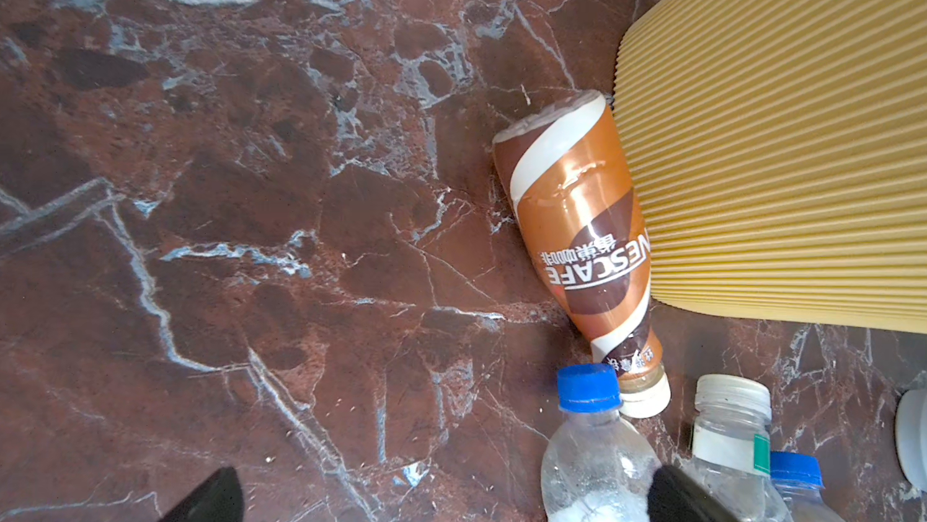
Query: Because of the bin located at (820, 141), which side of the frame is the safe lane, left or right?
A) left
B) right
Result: A) left
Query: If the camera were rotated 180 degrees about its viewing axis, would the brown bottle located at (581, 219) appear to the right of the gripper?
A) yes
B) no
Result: B) no
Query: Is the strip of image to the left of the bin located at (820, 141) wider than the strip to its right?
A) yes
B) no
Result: A) yes
